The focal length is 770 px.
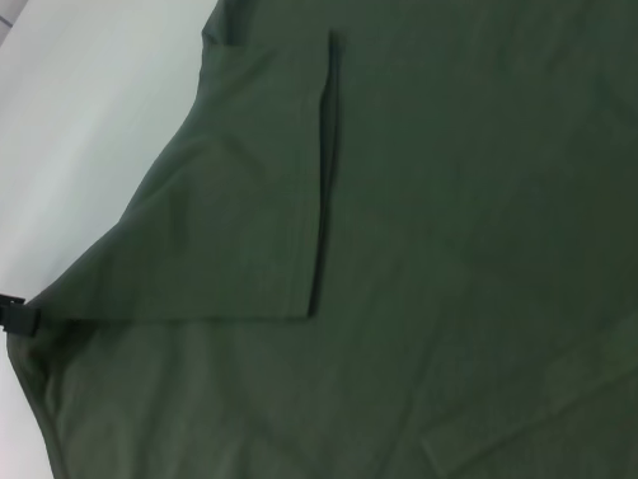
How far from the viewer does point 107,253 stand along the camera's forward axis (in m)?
0.485

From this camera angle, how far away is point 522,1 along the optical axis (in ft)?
1.311

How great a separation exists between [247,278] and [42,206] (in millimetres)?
263

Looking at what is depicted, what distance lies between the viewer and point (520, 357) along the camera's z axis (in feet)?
1.064

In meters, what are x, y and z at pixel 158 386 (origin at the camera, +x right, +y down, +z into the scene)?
(-0.093, 0.085, 0.443)

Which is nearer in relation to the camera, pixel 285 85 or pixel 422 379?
pixel 422 379

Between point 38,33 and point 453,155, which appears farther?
point 38,33

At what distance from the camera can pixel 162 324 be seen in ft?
1.514

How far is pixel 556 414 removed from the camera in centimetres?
30.7

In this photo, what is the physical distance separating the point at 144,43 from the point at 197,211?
0.697 feet

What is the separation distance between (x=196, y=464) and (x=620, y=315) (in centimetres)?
22.2

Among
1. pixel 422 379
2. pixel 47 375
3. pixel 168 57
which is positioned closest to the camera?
pixel 422 379

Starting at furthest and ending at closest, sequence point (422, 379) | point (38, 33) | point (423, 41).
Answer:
point (38, 33) > point (423, 41) > point (422, 379)

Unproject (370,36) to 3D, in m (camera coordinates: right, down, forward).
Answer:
(0.030, -0.121, 0.457)

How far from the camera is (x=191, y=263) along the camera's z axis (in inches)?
18.25

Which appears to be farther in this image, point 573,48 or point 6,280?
point 6,280

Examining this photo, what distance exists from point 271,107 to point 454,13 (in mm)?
123

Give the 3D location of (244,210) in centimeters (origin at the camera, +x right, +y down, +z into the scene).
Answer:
(-4.4, -1.7, 45.7)

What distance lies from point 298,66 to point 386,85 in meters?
0.072

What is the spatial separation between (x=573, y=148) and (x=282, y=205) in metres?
0.163

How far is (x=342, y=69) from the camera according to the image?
46.0 centimetres

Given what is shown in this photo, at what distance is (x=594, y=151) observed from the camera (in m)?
0.342

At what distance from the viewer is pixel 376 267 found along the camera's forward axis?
0.387m
